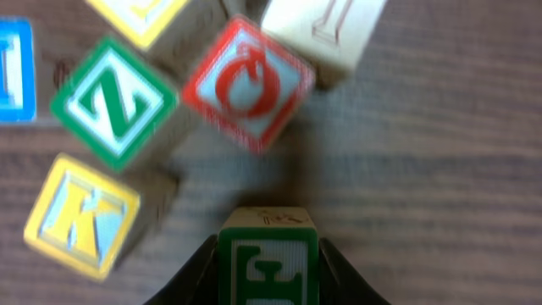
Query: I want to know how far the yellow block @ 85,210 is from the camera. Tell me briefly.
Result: Around 8.3 centimeters.
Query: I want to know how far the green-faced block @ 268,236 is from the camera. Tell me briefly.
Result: Around 7.9 centimeters.
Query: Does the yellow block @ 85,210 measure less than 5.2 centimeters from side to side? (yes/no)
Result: Yes
